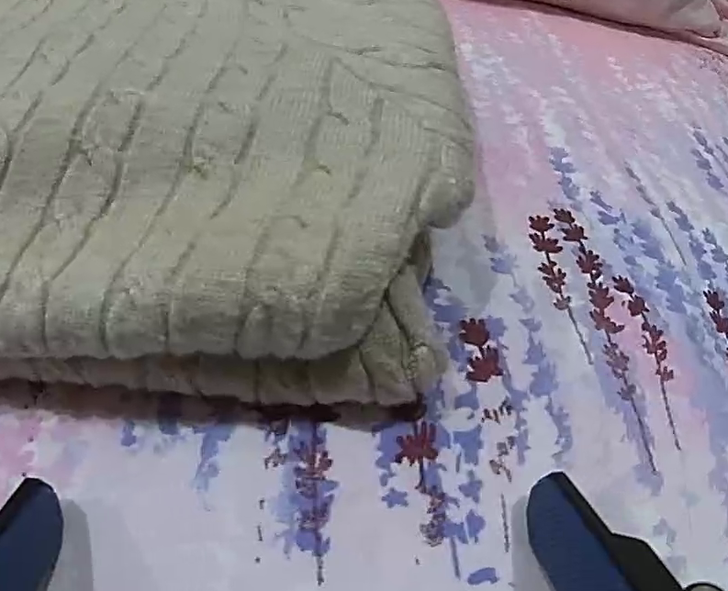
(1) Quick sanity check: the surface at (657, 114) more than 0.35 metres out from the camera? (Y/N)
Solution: N.
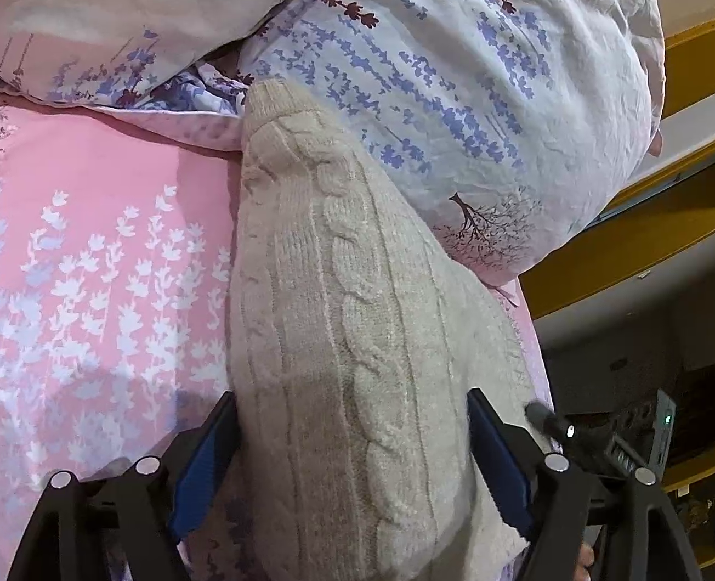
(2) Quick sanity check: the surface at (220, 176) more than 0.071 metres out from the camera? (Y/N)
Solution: Y.
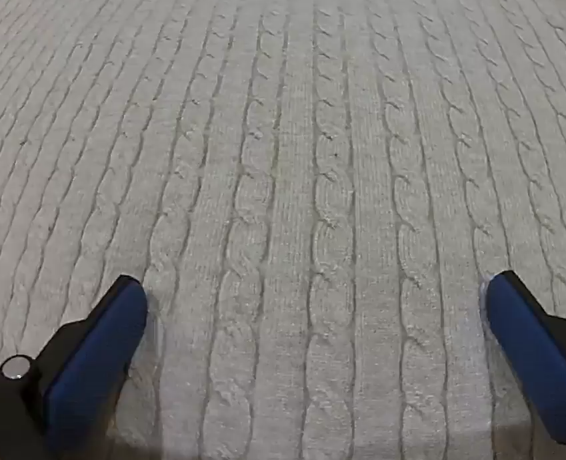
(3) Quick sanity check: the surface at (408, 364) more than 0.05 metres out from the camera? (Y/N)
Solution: Y.
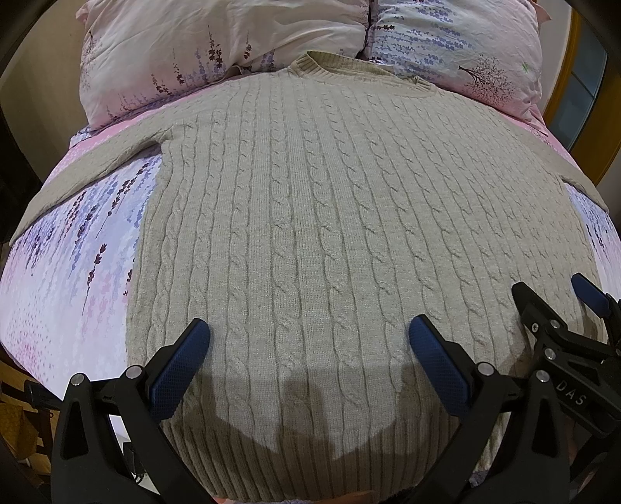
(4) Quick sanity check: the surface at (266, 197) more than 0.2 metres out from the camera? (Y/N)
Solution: N.
